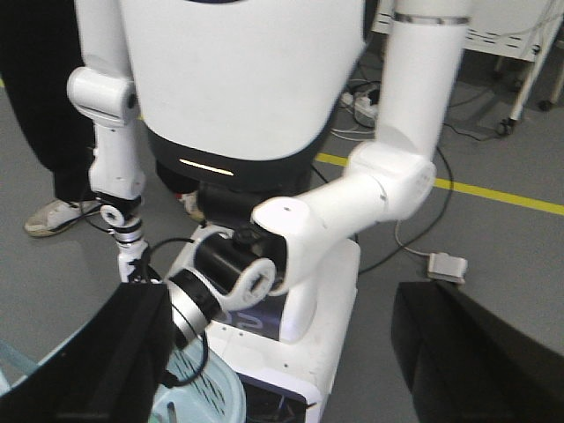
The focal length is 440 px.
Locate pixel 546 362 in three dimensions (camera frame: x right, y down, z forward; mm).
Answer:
(49, 31, 81)

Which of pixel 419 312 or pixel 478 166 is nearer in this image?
pixel 419 312

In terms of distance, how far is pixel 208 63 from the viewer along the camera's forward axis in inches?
19.27

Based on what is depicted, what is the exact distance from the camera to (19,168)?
1.911 meters

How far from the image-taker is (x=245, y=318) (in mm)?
958

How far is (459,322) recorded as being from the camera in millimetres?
100

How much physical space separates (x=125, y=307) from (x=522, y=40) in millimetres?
2241

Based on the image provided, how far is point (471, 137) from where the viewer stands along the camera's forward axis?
7.145 ft

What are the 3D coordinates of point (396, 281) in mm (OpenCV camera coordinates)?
(399, 294, 1518)

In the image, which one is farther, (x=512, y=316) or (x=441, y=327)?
(x=512, y=316)

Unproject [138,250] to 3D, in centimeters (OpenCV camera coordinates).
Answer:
(-32.2, 12.1, 98.8)

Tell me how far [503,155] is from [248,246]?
1.990 metres

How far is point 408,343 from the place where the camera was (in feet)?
0.352

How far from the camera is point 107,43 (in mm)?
661

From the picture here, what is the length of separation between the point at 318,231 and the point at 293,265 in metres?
0.046

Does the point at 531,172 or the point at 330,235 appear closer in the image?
the point at 330,235

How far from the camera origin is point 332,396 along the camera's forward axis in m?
1.235

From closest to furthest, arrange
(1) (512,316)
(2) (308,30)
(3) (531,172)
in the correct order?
1. (2) (308,30)
2. (1) (512,316)
3. (3) (531,172)

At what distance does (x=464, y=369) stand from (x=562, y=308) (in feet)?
5.519

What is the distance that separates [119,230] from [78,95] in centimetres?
31.8

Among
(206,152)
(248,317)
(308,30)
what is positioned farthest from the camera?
(248,317)

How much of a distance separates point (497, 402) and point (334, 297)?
3.370 feet

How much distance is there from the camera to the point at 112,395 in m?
0.079
